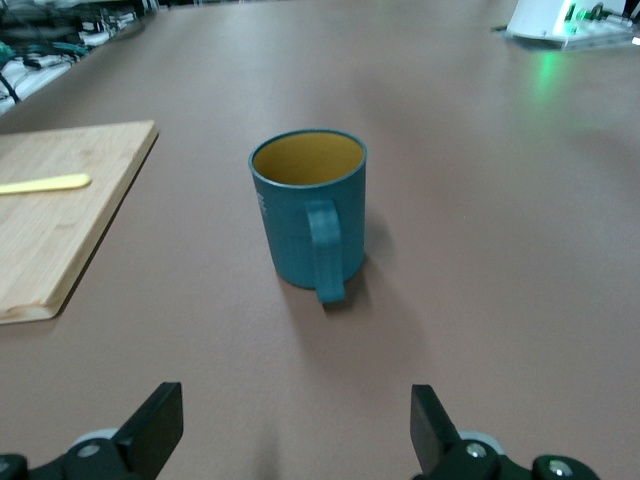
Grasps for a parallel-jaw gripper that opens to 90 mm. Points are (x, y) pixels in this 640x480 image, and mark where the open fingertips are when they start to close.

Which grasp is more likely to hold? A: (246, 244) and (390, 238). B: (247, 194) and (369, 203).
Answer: B

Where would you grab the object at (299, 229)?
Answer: [[249, 203], [374, 190]]

